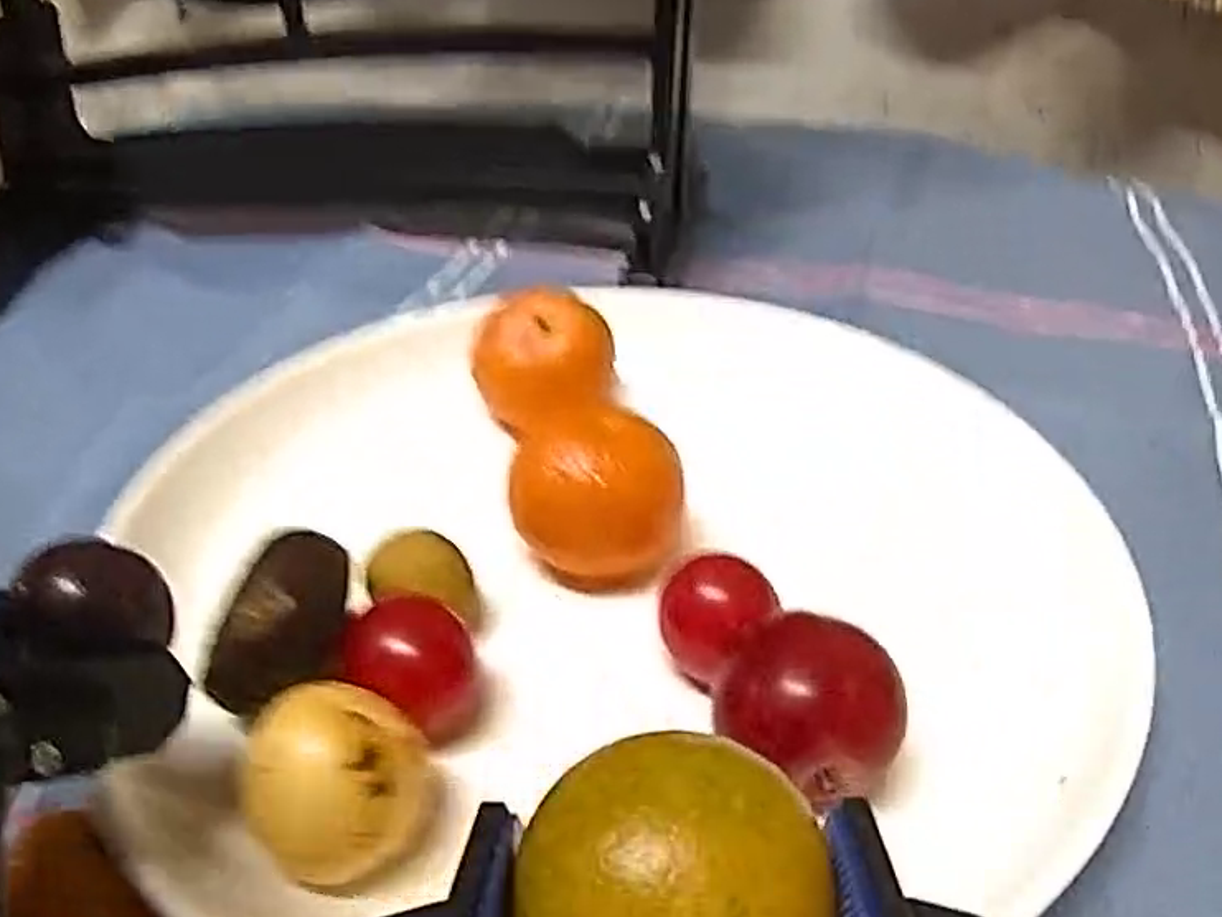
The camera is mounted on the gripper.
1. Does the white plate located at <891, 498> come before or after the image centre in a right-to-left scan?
before
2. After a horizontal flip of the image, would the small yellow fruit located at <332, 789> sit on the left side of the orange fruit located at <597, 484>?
no
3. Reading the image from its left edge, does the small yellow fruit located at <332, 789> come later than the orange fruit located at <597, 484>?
no
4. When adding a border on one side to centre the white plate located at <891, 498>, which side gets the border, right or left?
right
